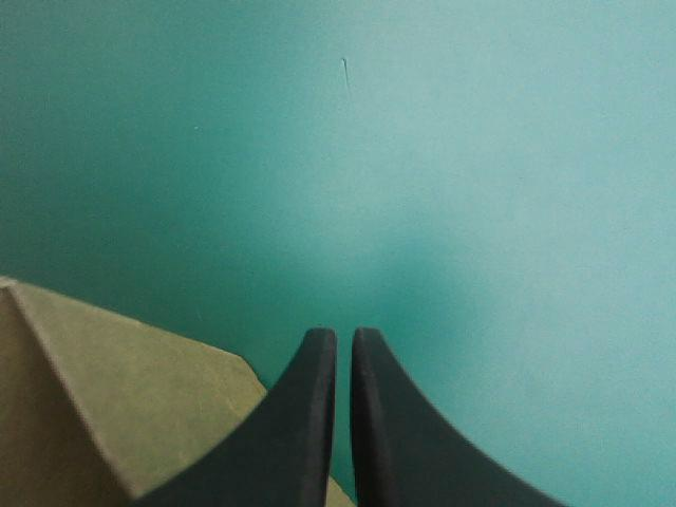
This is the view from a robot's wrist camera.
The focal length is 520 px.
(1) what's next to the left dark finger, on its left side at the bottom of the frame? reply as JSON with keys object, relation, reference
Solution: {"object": "tan cardboard-like item", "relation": "next to", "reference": "left dark finger"}
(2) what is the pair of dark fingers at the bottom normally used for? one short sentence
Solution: They are used to grip and pick up objects.
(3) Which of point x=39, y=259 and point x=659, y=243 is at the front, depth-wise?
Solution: Point x=659, y=243.
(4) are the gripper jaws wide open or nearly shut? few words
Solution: nearly shut, small gap left
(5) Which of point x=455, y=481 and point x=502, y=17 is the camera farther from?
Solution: Point x=502, y=17.
